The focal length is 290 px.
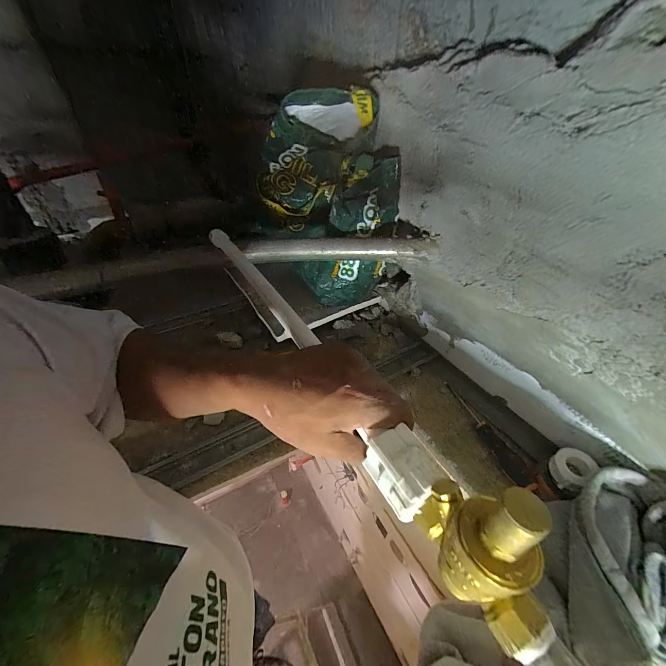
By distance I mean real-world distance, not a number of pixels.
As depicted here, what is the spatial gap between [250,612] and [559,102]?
0.69 meters

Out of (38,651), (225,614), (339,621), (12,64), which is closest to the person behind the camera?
(38,651)

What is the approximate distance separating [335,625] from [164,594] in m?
2.34

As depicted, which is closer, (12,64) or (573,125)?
(573,125)

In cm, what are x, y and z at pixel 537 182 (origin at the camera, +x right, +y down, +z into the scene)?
(24.2, -17.8, 34.3)

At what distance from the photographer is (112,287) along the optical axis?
0.48m

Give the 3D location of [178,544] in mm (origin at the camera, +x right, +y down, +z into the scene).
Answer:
(-132, 181, 248)

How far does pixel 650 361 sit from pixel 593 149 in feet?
0.75

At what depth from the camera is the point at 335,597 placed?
1943 mm

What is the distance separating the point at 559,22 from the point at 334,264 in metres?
0.43

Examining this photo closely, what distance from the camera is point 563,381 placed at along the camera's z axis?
1.289 feet

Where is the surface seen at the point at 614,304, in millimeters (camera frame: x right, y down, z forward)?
(311, -31, 320)

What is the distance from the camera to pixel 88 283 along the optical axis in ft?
1.53

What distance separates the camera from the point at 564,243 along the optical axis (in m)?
0.34

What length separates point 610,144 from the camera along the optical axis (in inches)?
11.03

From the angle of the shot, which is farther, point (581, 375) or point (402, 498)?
point (581, 375)

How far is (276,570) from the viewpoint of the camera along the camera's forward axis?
2135mm

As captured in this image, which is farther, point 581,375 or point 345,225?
point 345,225

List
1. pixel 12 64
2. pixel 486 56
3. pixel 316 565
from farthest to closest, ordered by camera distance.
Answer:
pixel 316 565
pixel 12 64
pixel 486 56

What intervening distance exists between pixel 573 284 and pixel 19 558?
51.4 centimetres

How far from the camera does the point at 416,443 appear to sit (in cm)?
19.7

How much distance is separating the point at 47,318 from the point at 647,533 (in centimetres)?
60.5

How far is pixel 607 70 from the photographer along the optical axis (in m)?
0.28
